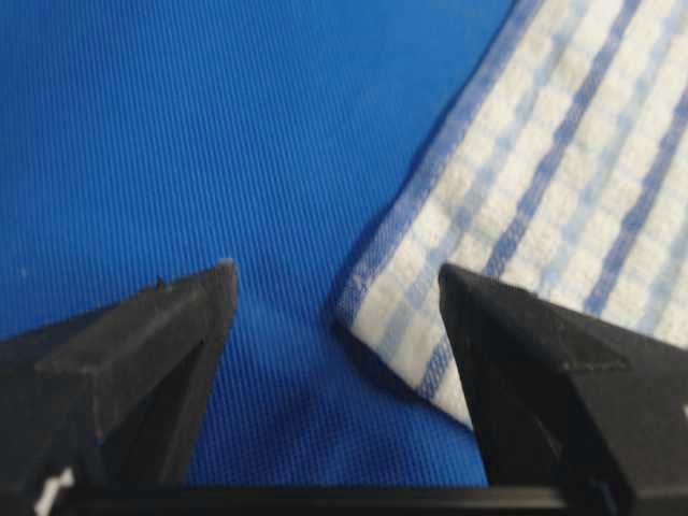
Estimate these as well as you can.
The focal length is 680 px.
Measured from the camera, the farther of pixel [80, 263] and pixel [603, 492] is pixel [80, 263].
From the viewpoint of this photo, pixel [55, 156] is 184 mm away.
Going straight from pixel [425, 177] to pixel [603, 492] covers 113 mm.
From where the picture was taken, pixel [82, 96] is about 189 mm away.
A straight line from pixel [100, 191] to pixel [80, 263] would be 20 mm long.
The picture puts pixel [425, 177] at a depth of 186 mm.
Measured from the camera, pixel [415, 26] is 202 mm away.
